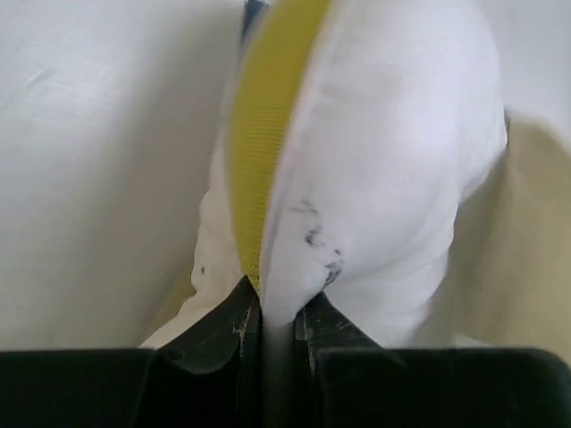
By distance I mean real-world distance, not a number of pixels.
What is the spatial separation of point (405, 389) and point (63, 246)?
196 millimetres

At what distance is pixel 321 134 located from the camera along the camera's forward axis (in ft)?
0.37

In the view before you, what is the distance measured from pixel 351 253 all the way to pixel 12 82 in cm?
16.1

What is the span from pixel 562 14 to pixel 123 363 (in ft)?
2.26

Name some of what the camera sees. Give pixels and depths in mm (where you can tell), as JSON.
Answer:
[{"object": "pillowcase", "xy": [541, 246]}, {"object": "yellow piping", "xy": [268, 107]}, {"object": "pillow", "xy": [385, 128], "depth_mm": 120}]

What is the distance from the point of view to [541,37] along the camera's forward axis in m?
0.50

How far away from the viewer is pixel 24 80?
7.18 inches

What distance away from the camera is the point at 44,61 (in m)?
0.19

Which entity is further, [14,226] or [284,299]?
[14,226]

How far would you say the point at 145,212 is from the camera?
21.6 centimetres

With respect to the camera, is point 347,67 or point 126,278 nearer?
point 347,67

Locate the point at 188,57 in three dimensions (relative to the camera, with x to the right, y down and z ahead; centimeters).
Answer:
(-5.1, -8.3, 22.7)

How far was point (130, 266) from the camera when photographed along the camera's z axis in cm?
21.2

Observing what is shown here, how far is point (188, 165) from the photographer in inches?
9.03

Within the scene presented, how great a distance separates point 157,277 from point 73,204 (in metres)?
0.05

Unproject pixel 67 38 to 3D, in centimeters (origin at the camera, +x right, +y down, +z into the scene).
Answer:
(-9.7, -7.8, 19.2)

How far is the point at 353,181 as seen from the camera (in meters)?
0.11

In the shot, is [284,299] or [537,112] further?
[537,112]
